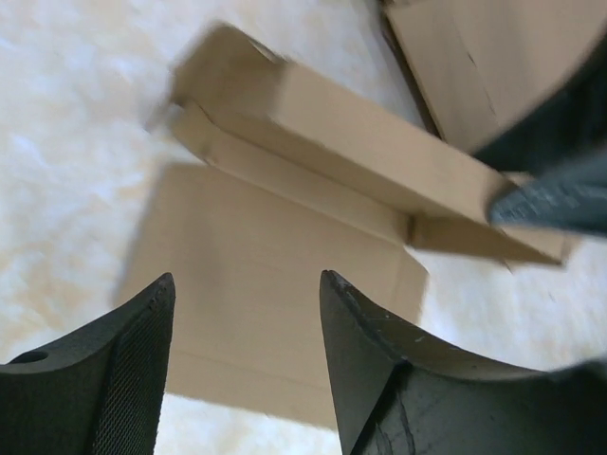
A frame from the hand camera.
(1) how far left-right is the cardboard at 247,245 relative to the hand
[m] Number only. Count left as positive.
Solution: 0.002
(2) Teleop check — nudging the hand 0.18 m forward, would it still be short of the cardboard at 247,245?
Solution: No
